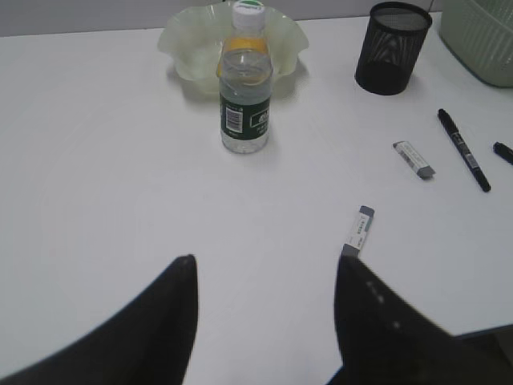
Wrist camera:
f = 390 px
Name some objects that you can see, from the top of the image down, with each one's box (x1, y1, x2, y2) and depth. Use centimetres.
clear plastic water bottle: [220, 0, 273, 153], 40.3 cm
green plastic basket: [440, 0, 513, 87], 57.6 cm
black mesh pen holder: [355, 2, 432, 95], 50.3 cm
pale green bowl: [158, 2, 309, 92], 61.0 cm
black marker pen: [438, 109, 491, 192], 51.8 cm
black marker pen: [493, 142, 513, 164], 49.4 cm

